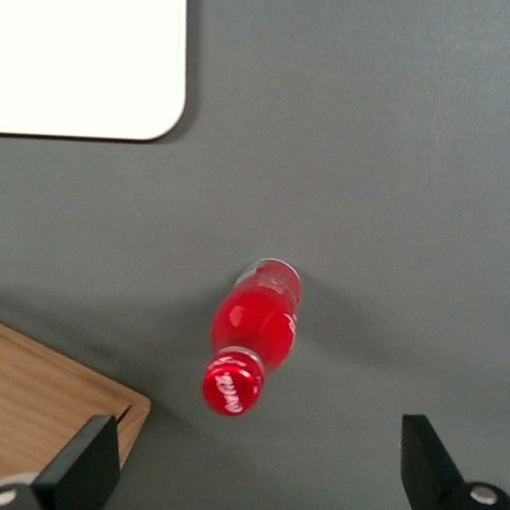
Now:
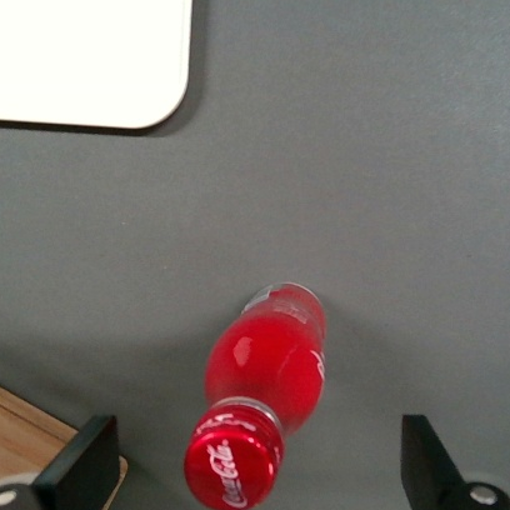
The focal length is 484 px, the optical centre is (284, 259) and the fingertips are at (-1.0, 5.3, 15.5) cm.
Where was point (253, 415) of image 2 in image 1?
[244, 358]
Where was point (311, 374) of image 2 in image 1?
[285, 330]
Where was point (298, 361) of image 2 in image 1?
[275, 322]
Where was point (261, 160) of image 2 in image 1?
[248, 162]
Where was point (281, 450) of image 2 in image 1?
[263, 379]
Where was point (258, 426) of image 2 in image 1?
[247, 365]
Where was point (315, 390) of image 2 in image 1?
[288, 341]
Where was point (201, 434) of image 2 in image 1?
[211, 369]
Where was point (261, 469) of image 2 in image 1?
[250, 389]
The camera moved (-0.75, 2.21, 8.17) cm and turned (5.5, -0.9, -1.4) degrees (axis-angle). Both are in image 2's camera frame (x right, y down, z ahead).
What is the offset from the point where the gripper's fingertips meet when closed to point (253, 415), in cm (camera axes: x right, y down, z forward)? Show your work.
In image 1: (244, 358)
Lens distortion: small
Without the rotation = (244, 358) rotated by (-5.5, 0.9, 1.4) degrees = (248, 406)
Shift in y = 406 - 415 = -9 px, too small to triangulate
Depth by eye ~ 14.7 cm
Right of the camera = (x - centre x) * depth / focal length = (253 - 284) * 14.7 / 484 = -0.9 cm
Down from the camera = (y - centre y) * depth / focal length = (415 - 259) * 14.7 / 484 = 4.7 cm
From the fingertips = (right, down, depth) - fingertips = (-0.9, 4.7, 14.7) - (-1.0, 5.3, 15.5) = (0.1, -0.6, -0.8) cm
Between the fingers? yes
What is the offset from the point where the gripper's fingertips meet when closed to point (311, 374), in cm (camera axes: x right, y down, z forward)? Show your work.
In image 1: (285, 330)
Lens distortion: small
Without the rotation = (285, 330) rotated by (-5.5, 0.9, 1.4) degrees = (290, 378)
Shift in x = 290 - 311 = -21 px
Pixels from centre = 290 - 284 = 6 px
Depth = (focal length * move right - pixels from centre * move ahead) / shift = (484 * (-0.75) - 6 * 8.17) / (-21) = (-363 - 49.02) / (-21) = -412.02 / (-21) = 19.6 cm
Right of the camera = (x - centre x) * depth / focal length = (311 - 284) * 19.6 / 484 = 1.1 cm
Down from the camera = (y - centre y) * depth / focal length = (374 - 259) * 19.6 / 484 = 4.7 cm
From the fingertips = (right, down, depth) - fingertips = (1.1, 4.7, 19.6) - (-1.0, 5.3, 15.5) = (2.1, -0.6, 4.1) cm
Between the fingers? no
